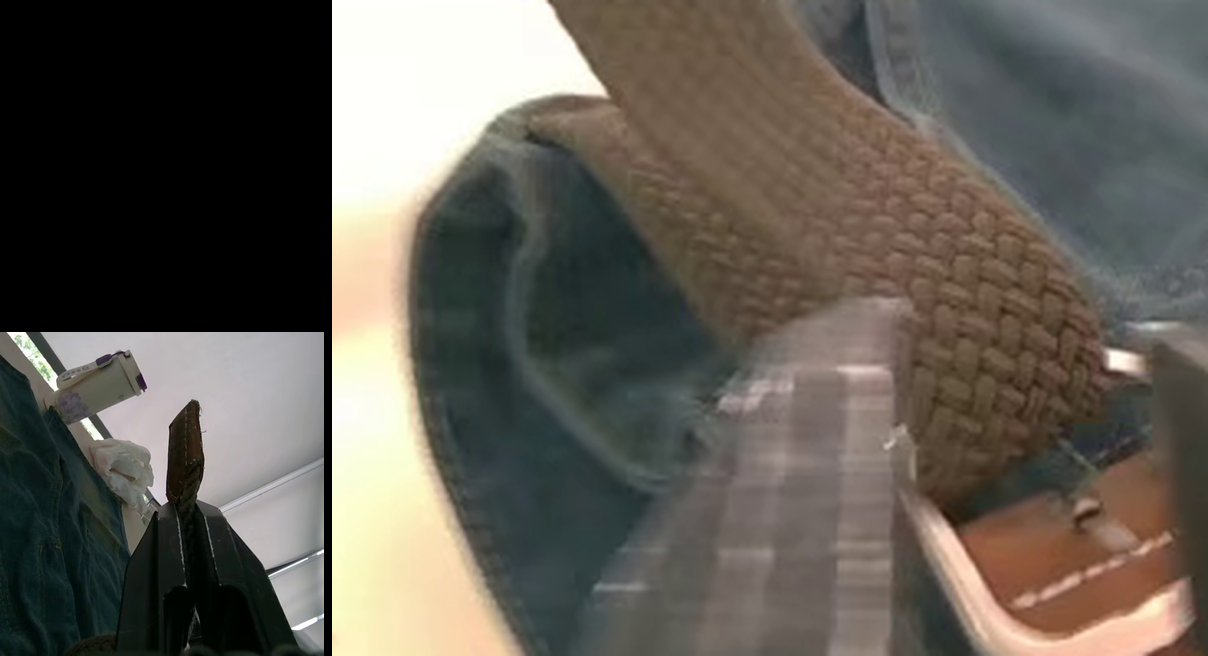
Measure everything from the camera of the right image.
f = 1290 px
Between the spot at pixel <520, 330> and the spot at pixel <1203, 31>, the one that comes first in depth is the spot at pixel <520, 330>.
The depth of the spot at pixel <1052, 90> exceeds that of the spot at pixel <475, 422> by 6 centimetres.
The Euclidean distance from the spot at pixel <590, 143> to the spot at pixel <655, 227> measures 3 centimetres.
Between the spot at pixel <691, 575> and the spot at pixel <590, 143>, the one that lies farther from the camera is the spot at pixel <590, 143>.
